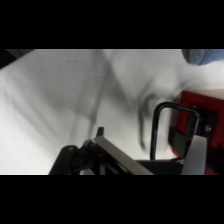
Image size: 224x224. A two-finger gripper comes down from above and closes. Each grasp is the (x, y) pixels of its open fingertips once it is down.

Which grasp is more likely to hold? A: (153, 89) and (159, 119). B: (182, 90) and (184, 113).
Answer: A

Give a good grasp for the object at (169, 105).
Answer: [[155, 92], [158, 116]]

